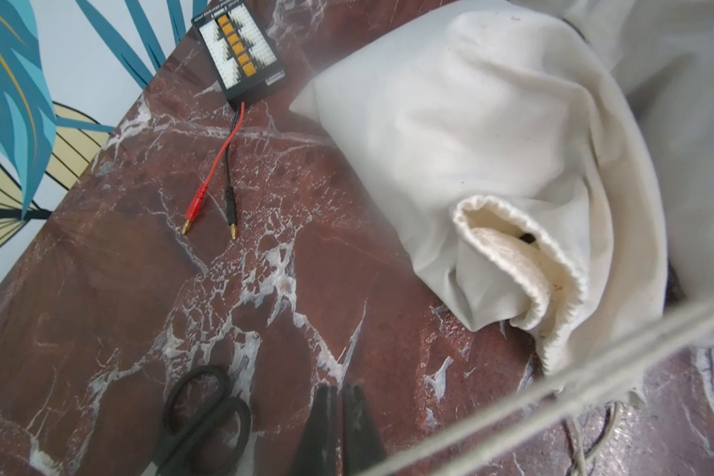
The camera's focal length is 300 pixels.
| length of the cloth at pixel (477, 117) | 21.6 cm |
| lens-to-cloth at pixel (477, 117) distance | 18.1 cm |
